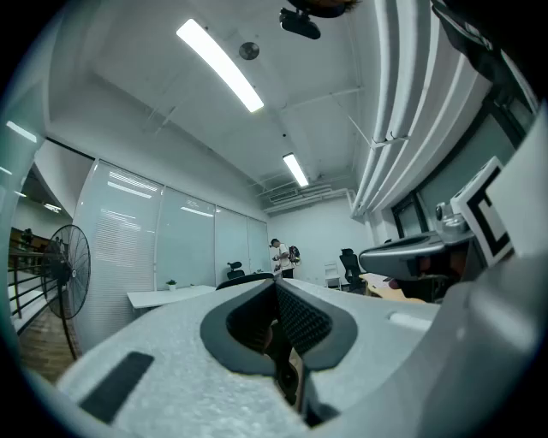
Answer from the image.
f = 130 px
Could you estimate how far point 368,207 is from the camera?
9.1 feet
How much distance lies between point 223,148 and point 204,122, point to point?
2.2 feet
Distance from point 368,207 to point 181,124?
14.0 feet
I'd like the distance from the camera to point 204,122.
5.7 feet
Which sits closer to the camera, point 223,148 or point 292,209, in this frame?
Point 223,148
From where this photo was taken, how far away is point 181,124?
5.3 feet
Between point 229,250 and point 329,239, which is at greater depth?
Point 329,239
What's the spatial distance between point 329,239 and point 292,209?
4.9 feet
